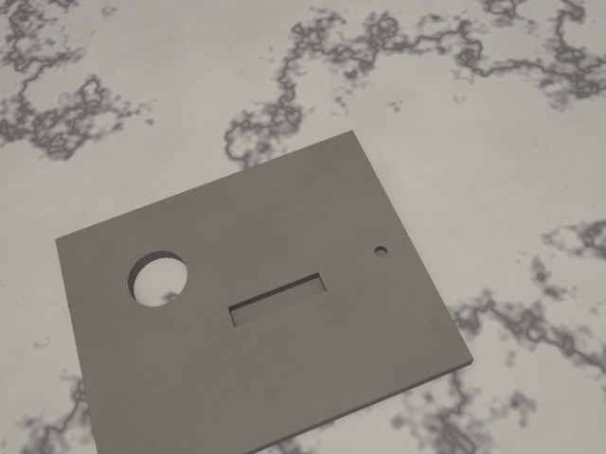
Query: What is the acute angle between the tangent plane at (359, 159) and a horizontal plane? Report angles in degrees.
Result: 0
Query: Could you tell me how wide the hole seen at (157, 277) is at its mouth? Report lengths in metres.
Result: 0.032
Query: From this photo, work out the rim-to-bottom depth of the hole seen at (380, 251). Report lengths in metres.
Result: 0.005
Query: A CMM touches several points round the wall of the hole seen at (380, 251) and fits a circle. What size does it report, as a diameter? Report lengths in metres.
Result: 0.007
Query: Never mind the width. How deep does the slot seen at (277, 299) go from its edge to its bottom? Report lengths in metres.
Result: 0.007
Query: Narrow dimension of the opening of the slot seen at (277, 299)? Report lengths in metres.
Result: 0.011
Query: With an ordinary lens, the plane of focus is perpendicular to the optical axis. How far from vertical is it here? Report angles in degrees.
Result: 62
